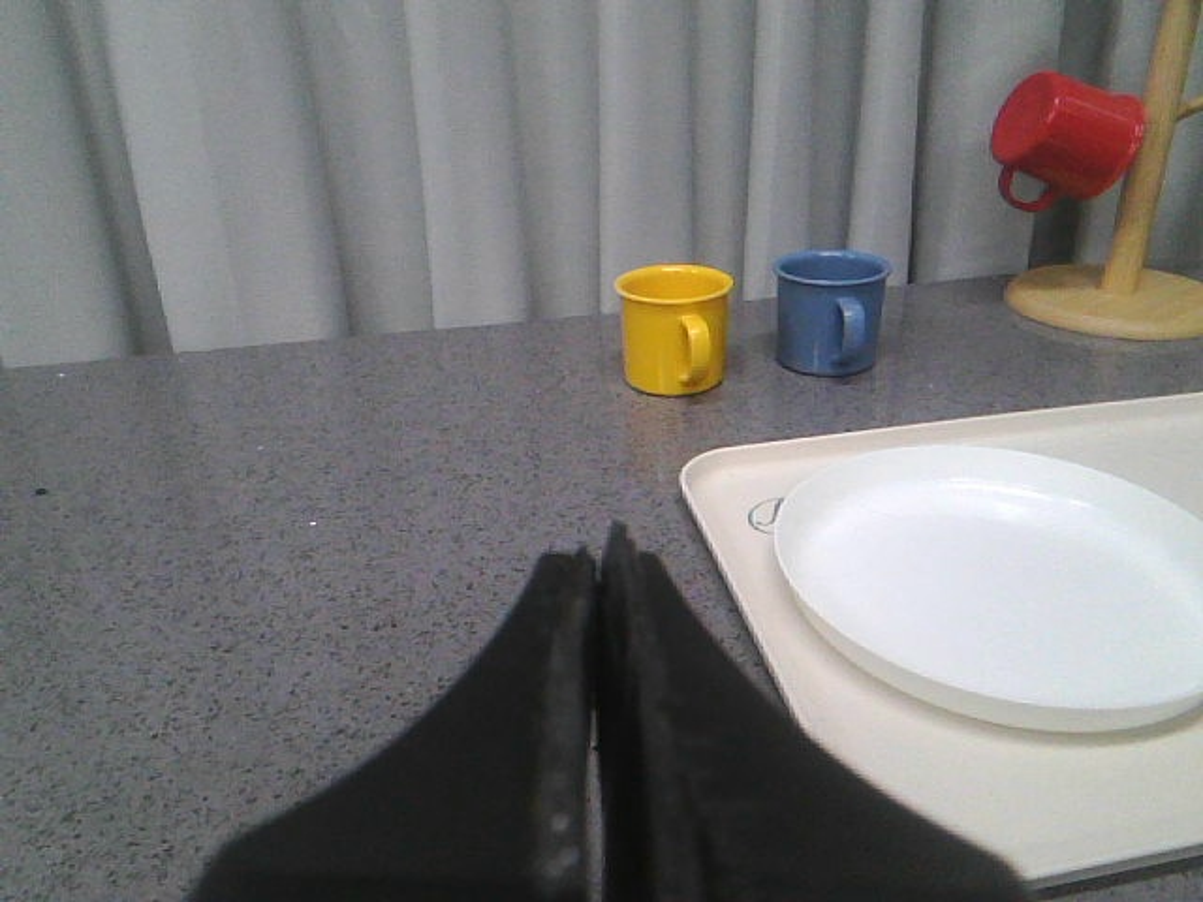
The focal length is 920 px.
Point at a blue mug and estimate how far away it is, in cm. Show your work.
Pixel: (829, 290)
Endpoints: (779, 312), (880, 312)
Span in pixels = 880 - 779 = 101 px
Actual span ~ 6.5 cm
Distance = focal length * actual span / span in pixels = 920 * 6.5 / 101 = 59.2 cm
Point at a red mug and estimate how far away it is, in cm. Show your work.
Pixel: (1066, 132)
Endpoints: (995, 127), (1126, 167)
Span in pixels = sqrt((1126 - 995)**2 + (167 - 127)**2) = 137 px
Actual span ~ 9.1 cm
Distance = focal length * actual span / span in pixels = 920 * 9.1 / 137 = 61.1 cm
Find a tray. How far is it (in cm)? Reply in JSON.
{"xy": [1072, 807], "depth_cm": 29.0}
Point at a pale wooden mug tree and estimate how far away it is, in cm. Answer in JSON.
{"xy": [1121, 299], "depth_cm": 68.8}
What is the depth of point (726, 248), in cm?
76.5
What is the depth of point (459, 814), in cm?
6.1
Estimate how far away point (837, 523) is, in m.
0.439
